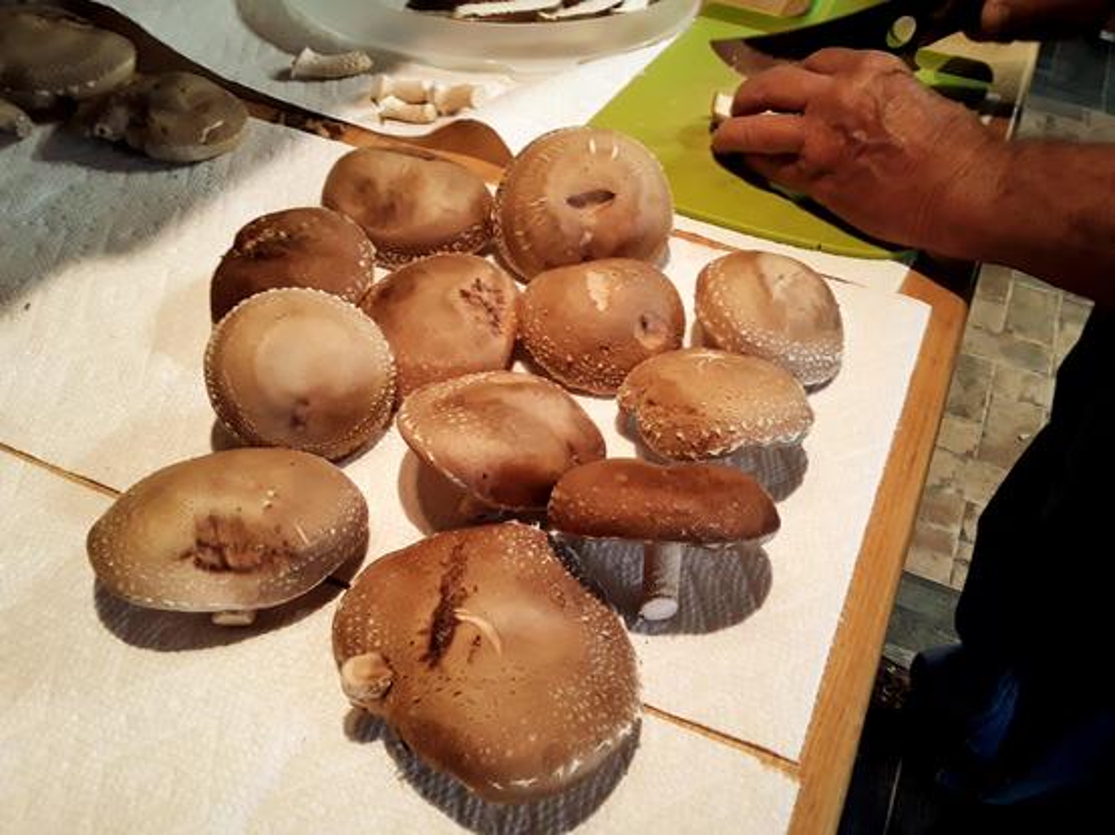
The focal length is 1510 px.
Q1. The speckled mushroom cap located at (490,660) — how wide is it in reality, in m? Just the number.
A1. 0.106

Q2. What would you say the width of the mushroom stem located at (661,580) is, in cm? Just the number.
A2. 1.4

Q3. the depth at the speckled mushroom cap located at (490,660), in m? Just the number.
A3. 0.519

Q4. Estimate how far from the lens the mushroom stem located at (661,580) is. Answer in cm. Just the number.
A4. 56.3

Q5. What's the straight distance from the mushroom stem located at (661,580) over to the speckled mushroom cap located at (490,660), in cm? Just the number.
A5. 7.9

